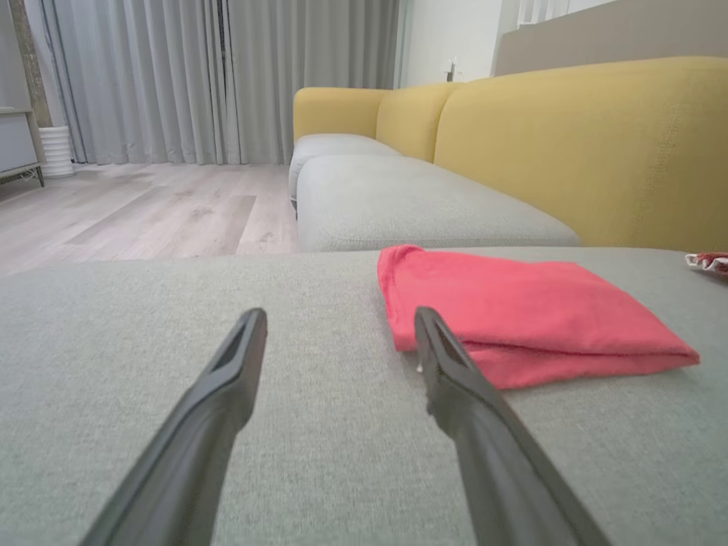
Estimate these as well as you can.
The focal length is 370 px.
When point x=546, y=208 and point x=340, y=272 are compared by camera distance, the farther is point x=546, y=208.
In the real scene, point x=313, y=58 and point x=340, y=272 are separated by 3.53 metres, point to point.
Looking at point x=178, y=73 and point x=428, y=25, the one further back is point x=178, y=73.
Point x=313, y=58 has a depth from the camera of 3.33 metres.
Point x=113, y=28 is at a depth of 2.95 metres.
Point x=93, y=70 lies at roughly 3.03 metres from the camera.
